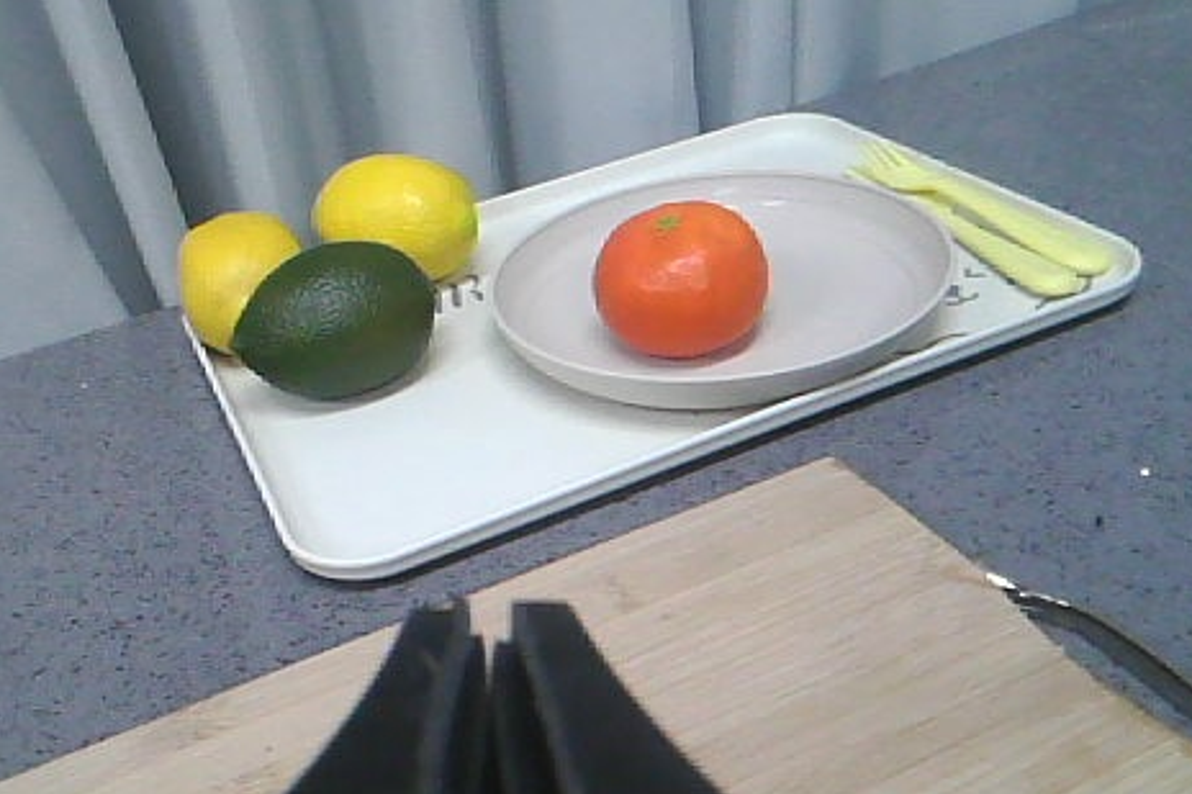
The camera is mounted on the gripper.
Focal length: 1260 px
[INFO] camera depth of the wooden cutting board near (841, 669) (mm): 360
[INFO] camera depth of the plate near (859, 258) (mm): 585
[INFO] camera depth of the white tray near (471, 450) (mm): 497
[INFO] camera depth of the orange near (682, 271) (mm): 494
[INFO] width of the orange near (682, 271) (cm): 6.9
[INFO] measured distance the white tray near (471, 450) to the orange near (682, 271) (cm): 10.9
